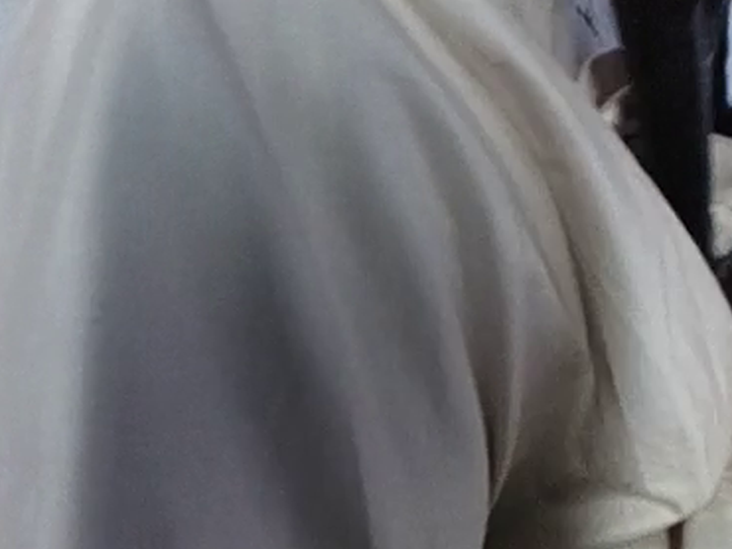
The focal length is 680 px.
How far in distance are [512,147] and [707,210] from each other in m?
0.031

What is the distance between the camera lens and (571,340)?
3.67 inches

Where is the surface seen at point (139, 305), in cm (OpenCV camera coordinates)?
(-2.8, 0.4, 8.1)

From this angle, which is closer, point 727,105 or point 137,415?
point 137,415

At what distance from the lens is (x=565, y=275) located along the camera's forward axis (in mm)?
93

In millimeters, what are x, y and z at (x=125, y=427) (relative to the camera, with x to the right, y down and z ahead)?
(-28, 18, 76)

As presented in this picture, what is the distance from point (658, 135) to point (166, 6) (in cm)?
7.0

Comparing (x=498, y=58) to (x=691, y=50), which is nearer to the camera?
(x=691, y=50)

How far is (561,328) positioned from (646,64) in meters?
0.038

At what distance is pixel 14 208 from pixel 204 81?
0.105ft

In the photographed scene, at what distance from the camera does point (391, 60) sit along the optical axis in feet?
0.317

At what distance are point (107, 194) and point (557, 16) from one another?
10.6cm

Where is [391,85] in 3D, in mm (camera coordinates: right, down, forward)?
(4, -27, 96)

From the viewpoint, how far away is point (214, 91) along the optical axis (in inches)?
3.57

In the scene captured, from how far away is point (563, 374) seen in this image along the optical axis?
9.3 cm

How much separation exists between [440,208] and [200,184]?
33 mm

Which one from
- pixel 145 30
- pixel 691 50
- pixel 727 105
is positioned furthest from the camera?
pixel 727 105

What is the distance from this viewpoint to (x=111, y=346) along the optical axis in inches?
3.11

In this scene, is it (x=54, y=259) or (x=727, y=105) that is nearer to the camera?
(x=54, y=259)

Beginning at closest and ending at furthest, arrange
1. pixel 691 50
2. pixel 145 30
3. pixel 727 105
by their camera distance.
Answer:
1. pixel 691 50
2. pixel 145 30
3. pixel 727 105

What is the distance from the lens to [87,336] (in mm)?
79

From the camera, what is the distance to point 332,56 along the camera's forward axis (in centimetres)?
9.6

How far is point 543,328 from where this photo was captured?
92 millimetres
